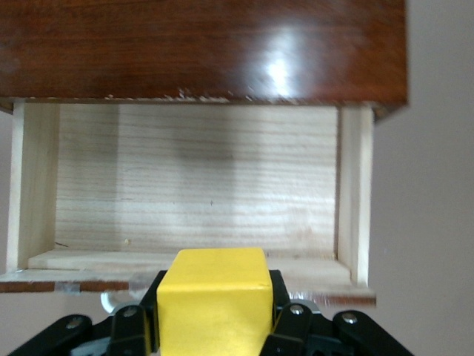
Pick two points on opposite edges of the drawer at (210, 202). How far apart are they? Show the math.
Real span ≈ 31.9 cm
Opposite edges: (9, 201), (369, 204)
Apparent span = √((369 - 9)² + (204 - 201)²) = 360 px
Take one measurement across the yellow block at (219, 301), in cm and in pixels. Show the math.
Real span ≈ 4.8 cm
Opposite edges: (158, 301), (272, 301)
Apparent span = 272 - 158 = 114 px
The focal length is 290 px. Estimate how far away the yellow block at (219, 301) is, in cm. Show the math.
Depth = focal length · real span / apparent span = 290 · 4.8 / 114 = 12.2 cm
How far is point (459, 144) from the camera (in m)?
0.41
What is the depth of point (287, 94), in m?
0.22
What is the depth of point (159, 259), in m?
0.28
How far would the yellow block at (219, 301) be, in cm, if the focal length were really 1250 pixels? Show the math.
Depth = focal length · real span / apparent span = 1250 · 4.8 / 114 = 52.6 cm
